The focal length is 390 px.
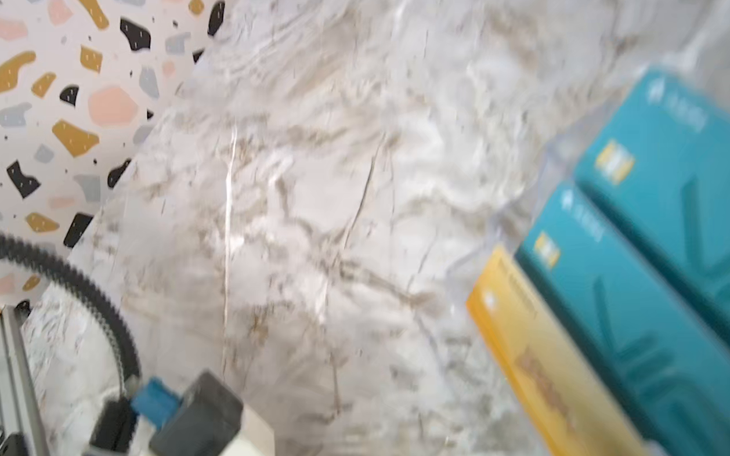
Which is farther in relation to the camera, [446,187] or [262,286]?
[262,286]

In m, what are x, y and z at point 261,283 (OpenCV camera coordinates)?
(-0.084, 0.043, 0.303)

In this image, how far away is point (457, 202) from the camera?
265mm

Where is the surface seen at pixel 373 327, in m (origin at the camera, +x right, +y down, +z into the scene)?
(0.004, 0.061, 0.252)

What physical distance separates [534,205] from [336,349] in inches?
5.64

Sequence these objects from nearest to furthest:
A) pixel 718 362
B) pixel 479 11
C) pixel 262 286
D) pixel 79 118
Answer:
pixel 718 362
pixel 262 286
pixel 479 11
pixel 79 118

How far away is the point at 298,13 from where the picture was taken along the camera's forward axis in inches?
17.06

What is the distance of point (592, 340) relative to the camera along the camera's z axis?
0.493 feet

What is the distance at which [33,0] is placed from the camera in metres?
0.408

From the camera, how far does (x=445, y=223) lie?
0.262 m

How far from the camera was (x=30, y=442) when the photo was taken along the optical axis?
1.110 feet

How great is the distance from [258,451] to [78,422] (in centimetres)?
31.1

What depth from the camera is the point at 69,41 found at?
1.455 ft

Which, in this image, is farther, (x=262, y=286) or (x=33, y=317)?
(x=33, y=317)

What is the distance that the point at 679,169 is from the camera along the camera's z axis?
13.0 centimetres

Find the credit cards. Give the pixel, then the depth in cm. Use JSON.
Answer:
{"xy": [653, 343], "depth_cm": 13.0}

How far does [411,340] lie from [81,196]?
1.709 ft

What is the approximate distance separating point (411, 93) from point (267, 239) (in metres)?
0.155
